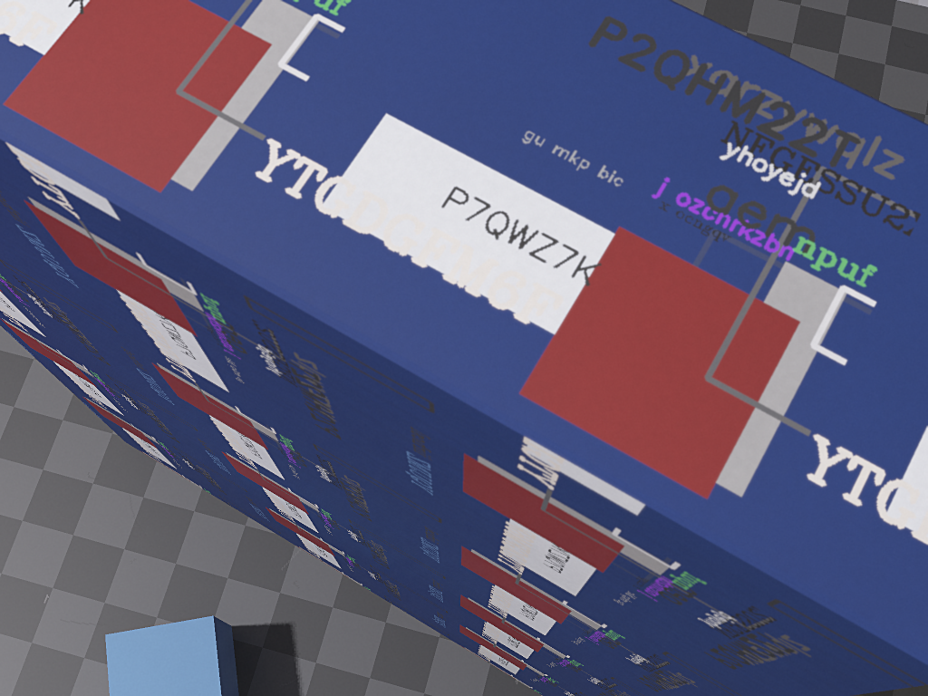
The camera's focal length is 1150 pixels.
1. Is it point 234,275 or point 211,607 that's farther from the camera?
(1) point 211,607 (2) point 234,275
(1)
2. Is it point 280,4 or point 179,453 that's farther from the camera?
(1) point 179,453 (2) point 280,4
(1)
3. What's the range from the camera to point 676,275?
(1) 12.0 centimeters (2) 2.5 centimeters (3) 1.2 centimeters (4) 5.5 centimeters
(1)
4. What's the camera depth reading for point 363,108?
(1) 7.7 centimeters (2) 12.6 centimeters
(2)
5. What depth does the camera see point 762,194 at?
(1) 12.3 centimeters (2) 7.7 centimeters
(1)
